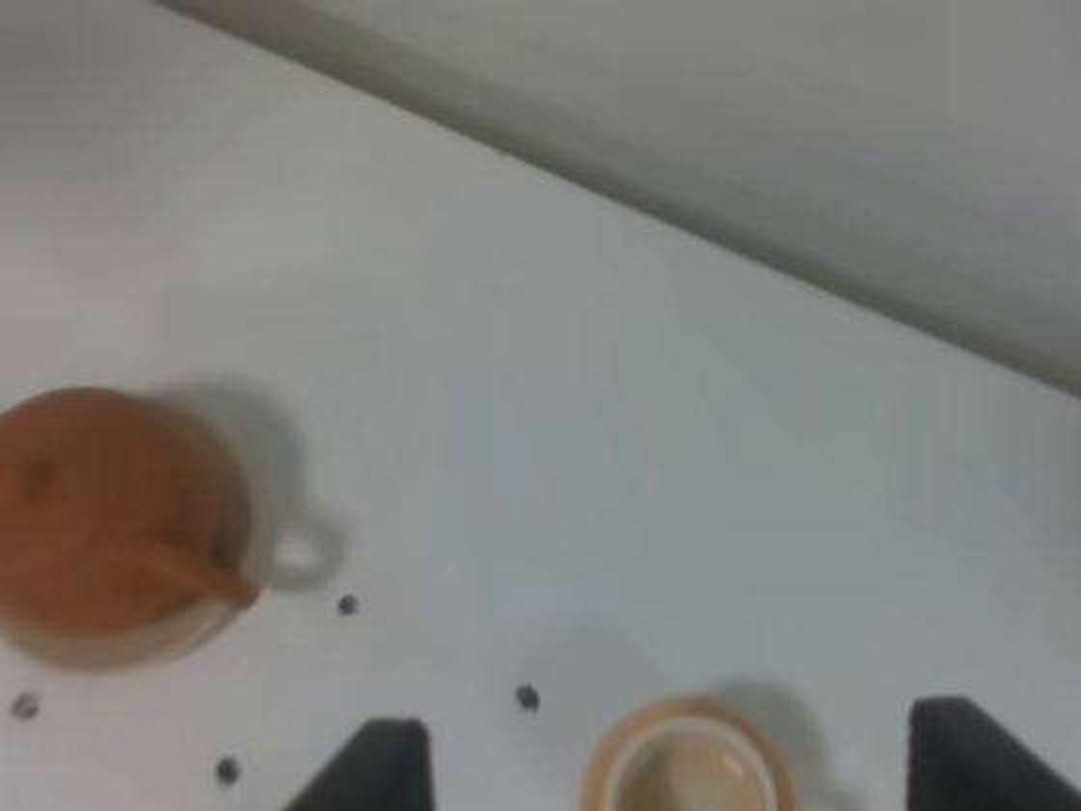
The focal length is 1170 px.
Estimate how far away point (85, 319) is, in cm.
50.4
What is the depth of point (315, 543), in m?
0.47
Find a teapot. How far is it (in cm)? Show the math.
Position in the image: (105, 522)
Edges: (127, 396), (127, 630)
Apparent span = 630 - 396 = 234 px
True span ≈ 8.4 cm
Distance = focal length · true span / apparent span = 1170 · 8.4 / 234 = 42.0 cm
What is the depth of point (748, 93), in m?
0.46
